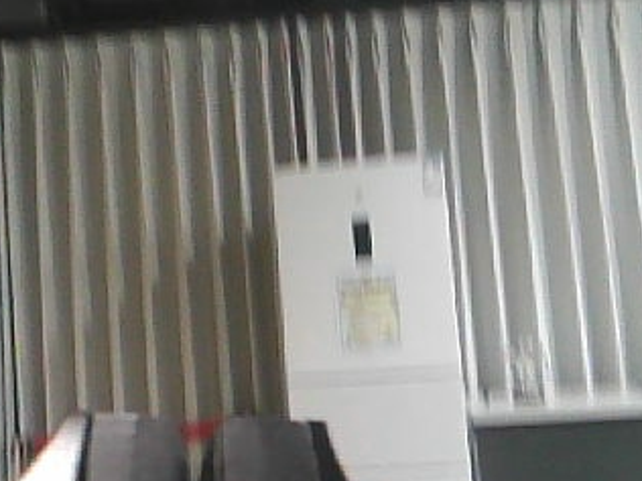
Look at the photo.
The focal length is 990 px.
Input: Estimate the camera's range to the spot at pixel (222, 82). Report lengths in m.
Output: 4.10
Input: Which has the larger depth value, the spot at pixel (307, 467) or the spot at pixel (409, 299)?
Output: spot at pixel (409, 299)
Input: Please tell me the depth of the spot at pixel (303, 285) as seen from the camera. Report lengths in m.
Output: 3.32
Input: how far away is the spot at pixel (496, 78) from the camera in this shot
Report lengths in m.
Output: 4.10
Input: Need the farther of the spot at pixel (608, 53) and the spot at pixel (403, 402) from the camera.
Output: spot at pixel (608, 53)
